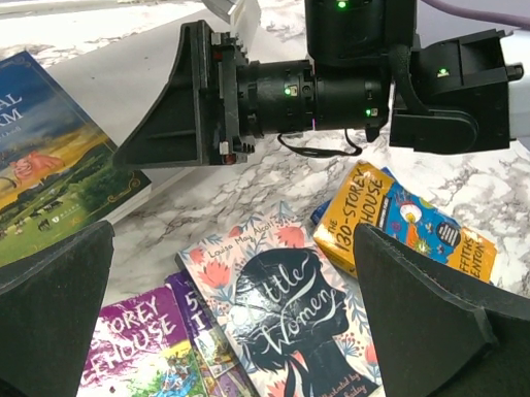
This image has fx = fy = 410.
Looking at this frame, how far are the fingertips from the cover near [17, 171] (cm)? Roughly is fine. Use a full sentence. The gap from the gripper tips to the cover near [17, 171] is around 28 cm.
Looking at this frame, how far are the fingertips from the book near [292, 320] (cm)? Roughly is fine. Use a full sentence. The gap from the gripper tips to the book near [292, 320] is around 25 cm.
